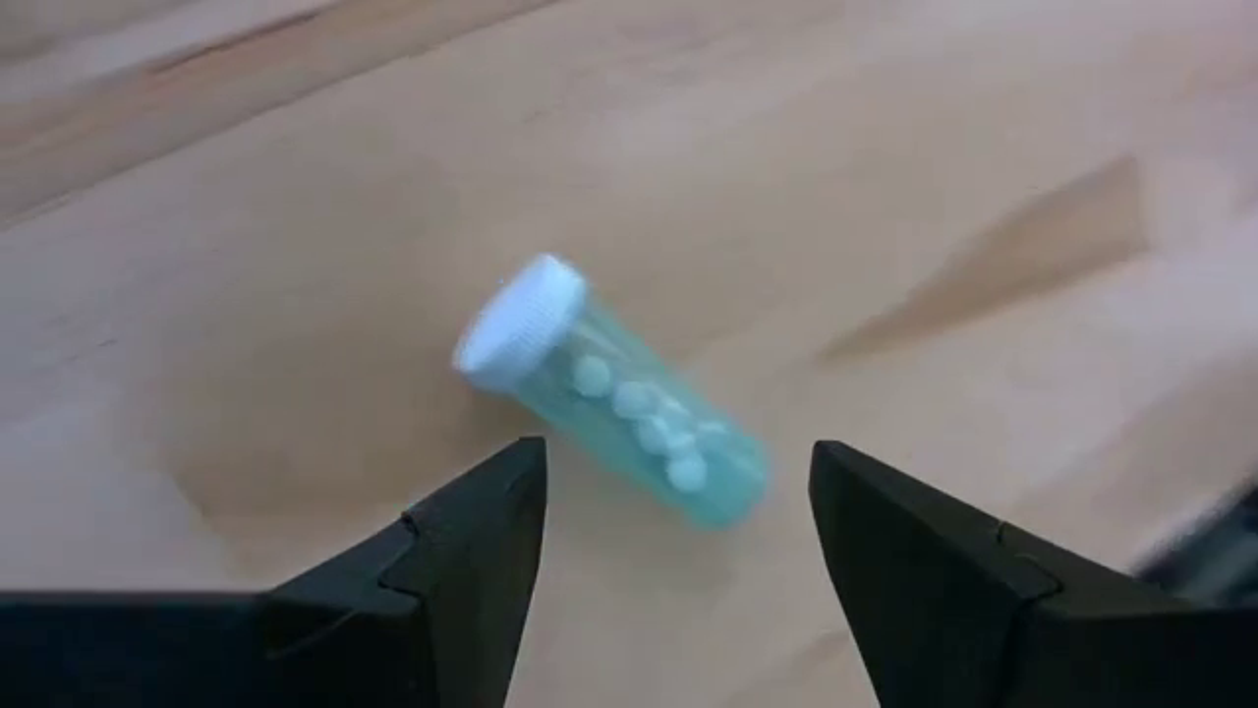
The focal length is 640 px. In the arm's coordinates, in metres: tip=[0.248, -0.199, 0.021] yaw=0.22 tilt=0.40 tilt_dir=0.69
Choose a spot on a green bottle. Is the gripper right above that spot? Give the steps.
Green bottle: at (620, 423)
Going straight down, the gripper lands at: (640, 432)
Gap right in the picture ≈ -0.004 m
Gap up in the picture ≈ 0.002 m
Picture right, in the arm's axes = (cos(yaw), sin(yaw)) = (cos(0.22), sin(0.22)) = (0.976, 0.218)
Picture up, in the arm's axes = (-sin(yaw), cos(yaw)) = (-0.218, 0.976)
Move = gap right · picture right + gap up · picture up = -0.004 · (0.976, 0.218) + 0.002 · (-0.218, 0.976) = (-0.004, 0.001) m
Goal = tip + move = (0.248, -0.199) + (-0.004, 0.001) = (0.244, -0.198) m
Distance to move = √((-0.004)² + 0.001²) = 0.004 m
Lined up (within 0.02 m)? 0.004 < 0.02, so yes
